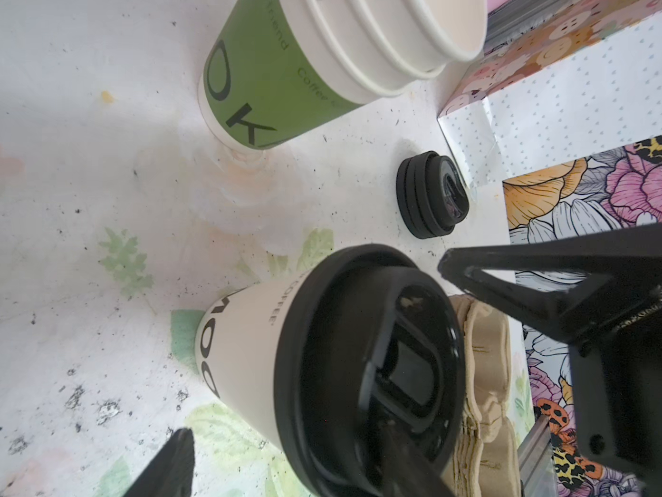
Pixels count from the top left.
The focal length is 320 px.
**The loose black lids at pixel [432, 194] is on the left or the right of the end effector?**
right

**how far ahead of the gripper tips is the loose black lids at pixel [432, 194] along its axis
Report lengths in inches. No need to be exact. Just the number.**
10

